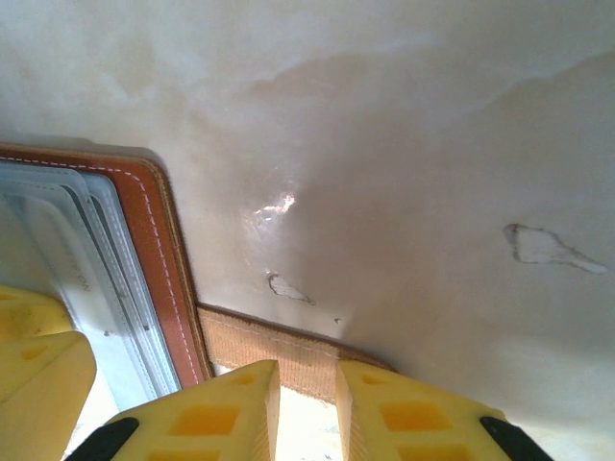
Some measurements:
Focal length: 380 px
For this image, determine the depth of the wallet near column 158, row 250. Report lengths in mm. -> 91 millimetres
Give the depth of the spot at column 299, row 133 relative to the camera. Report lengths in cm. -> 6.8 centimetres
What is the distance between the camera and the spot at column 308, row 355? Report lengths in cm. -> 9.7 centimetres
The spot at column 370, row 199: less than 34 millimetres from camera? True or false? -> false
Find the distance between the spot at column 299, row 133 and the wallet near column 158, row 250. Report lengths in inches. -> 1.8 inches
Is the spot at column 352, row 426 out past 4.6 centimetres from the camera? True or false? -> true
